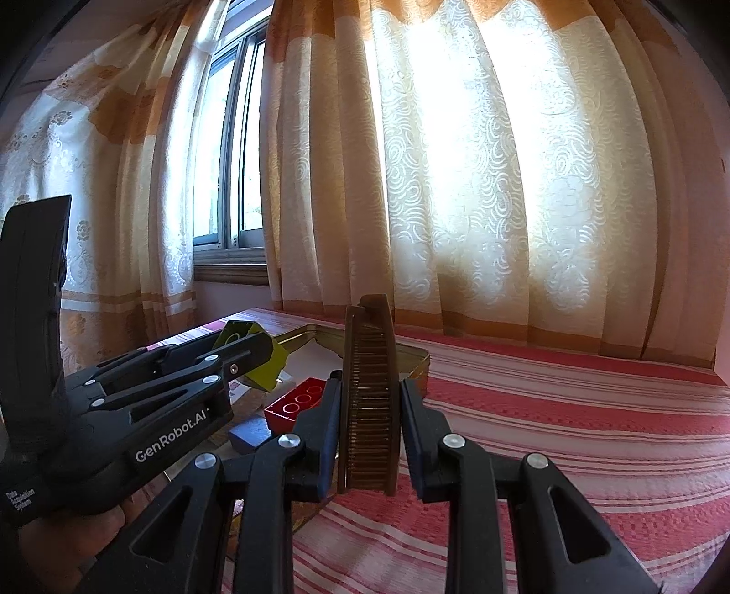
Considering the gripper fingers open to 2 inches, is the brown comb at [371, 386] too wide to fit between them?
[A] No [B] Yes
[A]
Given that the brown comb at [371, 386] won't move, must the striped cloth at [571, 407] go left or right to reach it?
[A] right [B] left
[B]
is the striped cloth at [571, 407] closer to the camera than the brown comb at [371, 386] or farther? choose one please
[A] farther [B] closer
[A]
